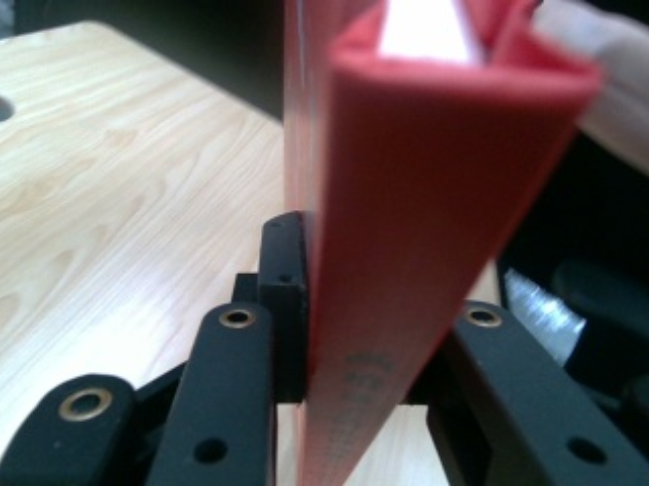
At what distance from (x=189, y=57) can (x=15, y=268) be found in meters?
0.499

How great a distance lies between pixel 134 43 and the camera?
55.2 cm

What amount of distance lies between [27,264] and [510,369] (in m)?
0.309

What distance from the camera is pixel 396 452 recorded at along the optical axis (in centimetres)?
30.3

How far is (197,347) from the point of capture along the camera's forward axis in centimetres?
6.7

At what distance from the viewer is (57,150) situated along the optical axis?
1.187ft

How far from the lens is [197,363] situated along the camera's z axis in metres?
0.063

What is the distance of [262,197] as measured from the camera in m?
0.438

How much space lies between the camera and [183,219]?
37.0 cm

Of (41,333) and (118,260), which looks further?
(118,260)

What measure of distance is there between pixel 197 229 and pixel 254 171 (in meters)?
0.121

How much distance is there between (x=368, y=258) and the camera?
52 mm

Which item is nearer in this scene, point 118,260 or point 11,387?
point 11,387

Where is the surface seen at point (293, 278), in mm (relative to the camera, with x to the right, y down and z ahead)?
(-6, 7, 83)

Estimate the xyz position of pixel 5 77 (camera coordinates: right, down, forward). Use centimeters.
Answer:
(-30.9, -16.1, 39.9)

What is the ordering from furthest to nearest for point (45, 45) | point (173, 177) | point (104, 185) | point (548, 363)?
1. point (45, 45)
2. point (173, 177)
3. point (104, 185)
4. point (548, 363)

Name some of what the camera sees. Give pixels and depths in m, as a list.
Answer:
- red book (406, 252): 0.051 m

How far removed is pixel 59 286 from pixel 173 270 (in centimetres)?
7.9
